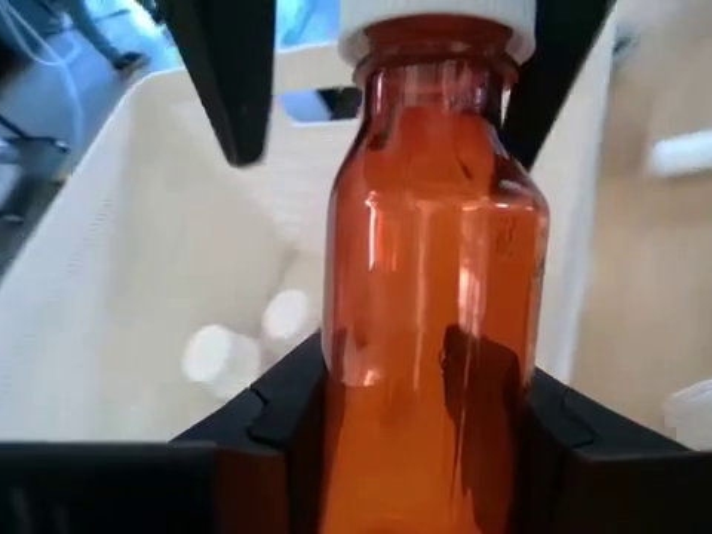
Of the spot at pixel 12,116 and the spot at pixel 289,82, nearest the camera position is the spot at pixel 289,82.
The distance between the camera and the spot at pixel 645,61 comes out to 42.7 cm.
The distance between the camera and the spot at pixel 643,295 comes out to 33.7 cm.
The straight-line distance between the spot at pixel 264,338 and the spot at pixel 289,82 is 19.3 cm.
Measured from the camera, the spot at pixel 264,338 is 37.4 cm away.
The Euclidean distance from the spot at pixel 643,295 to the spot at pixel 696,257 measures 4.3 cm.
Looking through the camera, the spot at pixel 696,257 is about 33.4 cm away.
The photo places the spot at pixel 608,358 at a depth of 32.6 cm.
